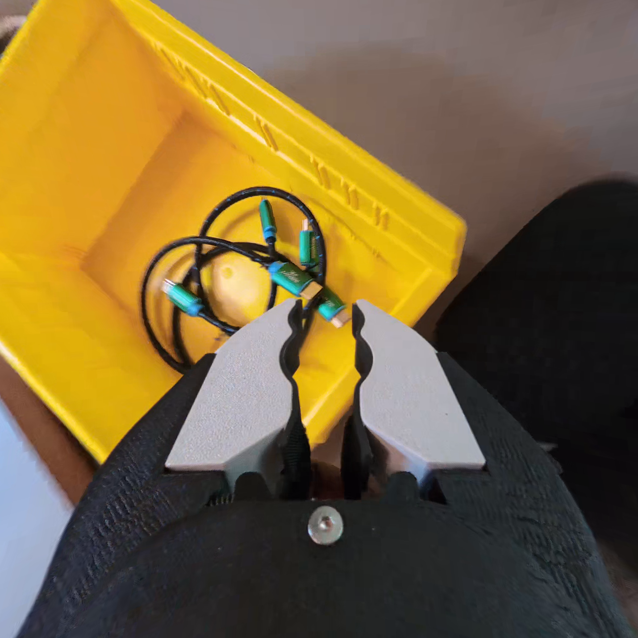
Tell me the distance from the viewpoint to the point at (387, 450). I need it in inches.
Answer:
The camera is separated from the point at (387, 450) by 2.6 in.
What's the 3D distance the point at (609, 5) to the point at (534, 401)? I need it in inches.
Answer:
From the point at (609, 5) to the point at (534, 401) it is 11.4 in.
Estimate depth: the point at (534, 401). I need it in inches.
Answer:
The point at (534, 401) appears at a camera distance of 7.4 in.
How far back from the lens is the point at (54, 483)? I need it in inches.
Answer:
The point at (54, 483) is at a depth of 10.1 in.
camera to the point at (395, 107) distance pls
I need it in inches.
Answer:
The point at (395, 107) appears at a camera distance of 9.4 in.
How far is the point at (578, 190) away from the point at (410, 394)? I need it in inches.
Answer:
Taking depth into account, the point at (578, 190) and the point at (410, 394) are 8.7 in apart.
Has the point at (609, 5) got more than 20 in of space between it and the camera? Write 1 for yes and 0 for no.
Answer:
0
